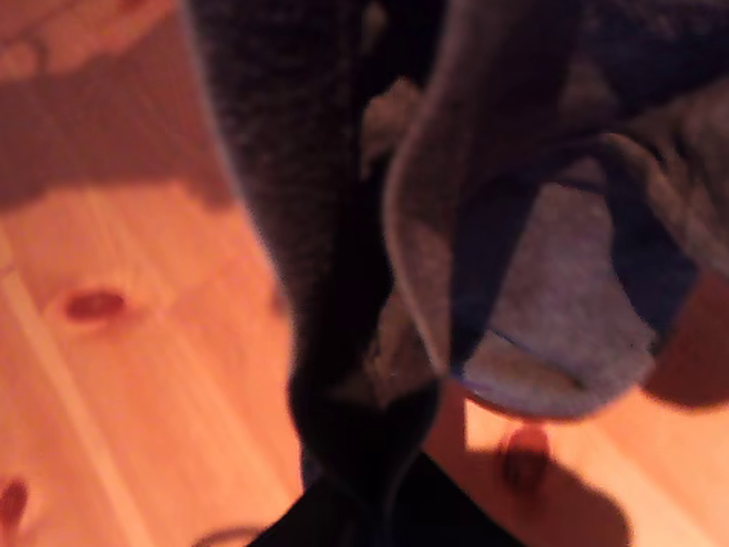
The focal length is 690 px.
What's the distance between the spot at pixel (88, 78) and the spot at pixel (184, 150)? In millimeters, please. ~95 millimeters
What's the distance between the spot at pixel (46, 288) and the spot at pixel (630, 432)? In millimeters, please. ~247 millimeters
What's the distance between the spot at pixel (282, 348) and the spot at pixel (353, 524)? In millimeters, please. ~175 millimeters
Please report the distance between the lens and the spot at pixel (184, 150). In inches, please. ~13.4 inches
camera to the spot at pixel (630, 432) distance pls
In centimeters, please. ~22.2 centimeters
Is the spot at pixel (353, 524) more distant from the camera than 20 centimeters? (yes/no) no
